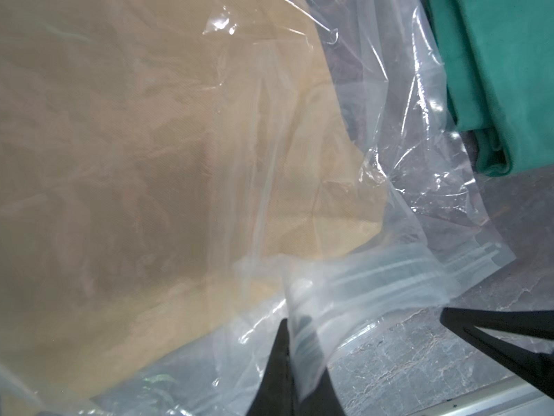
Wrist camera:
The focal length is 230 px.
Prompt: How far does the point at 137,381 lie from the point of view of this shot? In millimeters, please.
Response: 201

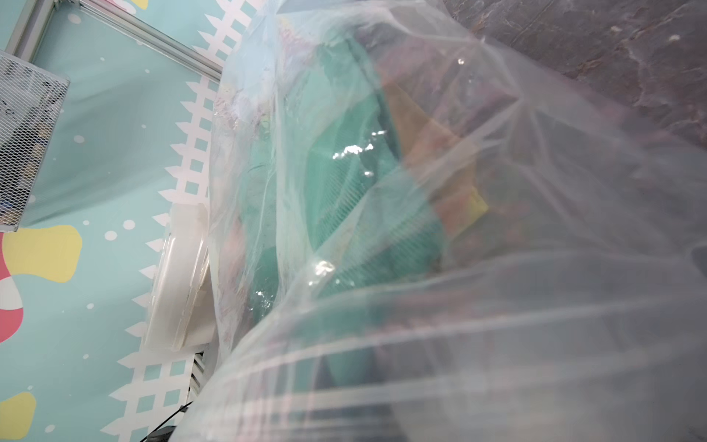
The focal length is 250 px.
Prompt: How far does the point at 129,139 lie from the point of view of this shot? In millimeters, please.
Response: 590

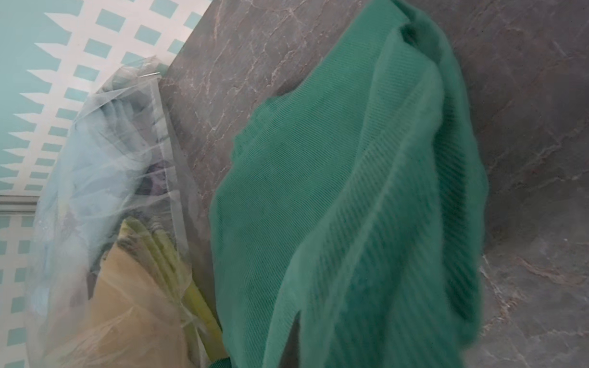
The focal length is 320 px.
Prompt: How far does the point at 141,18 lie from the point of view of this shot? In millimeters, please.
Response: 495

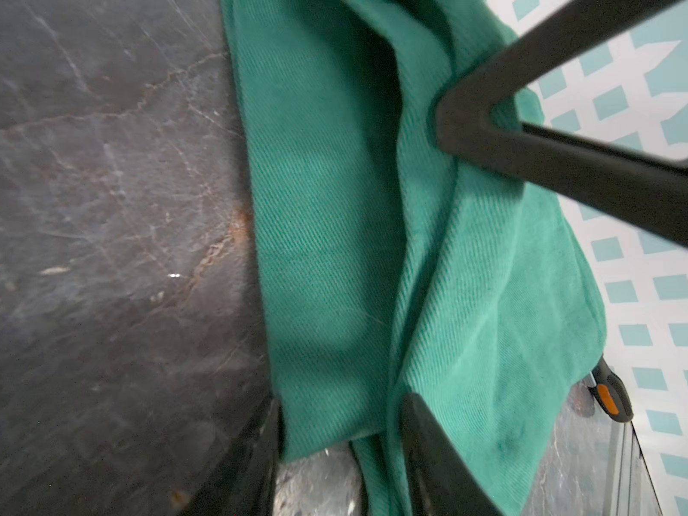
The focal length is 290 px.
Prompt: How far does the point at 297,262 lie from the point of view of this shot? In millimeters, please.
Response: 110

